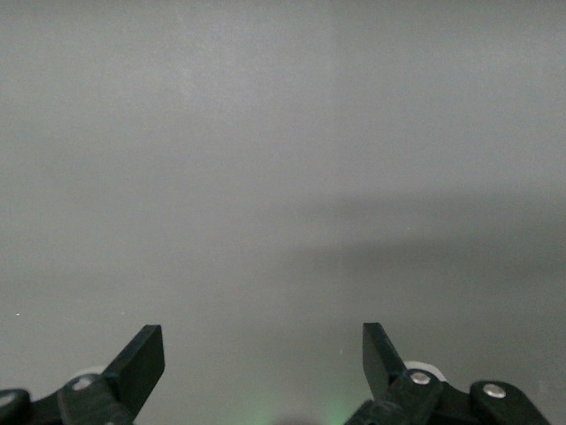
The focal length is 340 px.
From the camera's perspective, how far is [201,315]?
59.1 cm

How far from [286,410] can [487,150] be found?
56.6 cm

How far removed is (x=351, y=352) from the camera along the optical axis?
0.604m

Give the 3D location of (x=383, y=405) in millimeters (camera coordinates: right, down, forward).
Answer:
(25, 49, 88)

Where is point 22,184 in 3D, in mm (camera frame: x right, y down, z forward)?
(-416, -50, 537)

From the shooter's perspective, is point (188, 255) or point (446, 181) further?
point (188, 255)

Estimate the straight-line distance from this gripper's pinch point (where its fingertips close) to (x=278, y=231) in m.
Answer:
0.386

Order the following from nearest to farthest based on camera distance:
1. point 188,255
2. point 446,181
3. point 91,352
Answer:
1. point 446,181
2. point 188,255
3. point 91,352

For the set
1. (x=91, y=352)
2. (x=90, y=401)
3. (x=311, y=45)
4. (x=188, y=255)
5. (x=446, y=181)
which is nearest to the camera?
(x=90, y=401)

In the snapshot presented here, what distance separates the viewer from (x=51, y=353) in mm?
617

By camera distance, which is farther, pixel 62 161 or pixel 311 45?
pixel 62 161

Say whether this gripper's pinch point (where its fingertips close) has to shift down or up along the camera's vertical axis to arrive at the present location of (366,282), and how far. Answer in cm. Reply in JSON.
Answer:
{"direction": "down", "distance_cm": 4.6}

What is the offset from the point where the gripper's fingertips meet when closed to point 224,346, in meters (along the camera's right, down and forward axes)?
(-0.099, 0.169, 0.442)

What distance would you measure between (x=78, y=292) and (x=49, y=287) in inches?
1.92

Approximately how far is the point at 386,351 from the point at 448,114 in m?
0.468

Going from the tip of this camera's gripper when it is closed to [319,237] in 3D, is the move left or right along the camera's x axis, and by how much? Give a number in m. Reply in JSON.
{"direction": "right", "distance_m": 0.065}

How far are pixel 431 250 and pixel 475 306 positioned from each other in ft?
0.437

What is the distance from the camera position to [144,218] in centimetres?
54.7

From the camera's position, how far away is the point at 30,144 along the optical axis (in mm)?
520

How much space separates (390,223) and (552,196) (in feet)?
0.821

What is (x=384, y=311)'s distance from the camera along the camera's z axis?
0.581 meters

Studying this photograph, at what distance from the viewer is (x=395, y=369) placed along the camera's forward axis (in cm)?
11.5

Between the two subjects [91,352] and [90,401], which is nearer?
[90,401]

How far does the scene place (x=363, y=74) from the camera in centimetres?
48.5

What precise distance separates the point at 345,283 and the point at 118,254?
380 millimetres

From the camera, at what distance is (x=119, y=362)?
0.389ft

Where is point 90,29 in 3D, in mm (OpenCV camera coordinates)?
(-274, -262, 477)
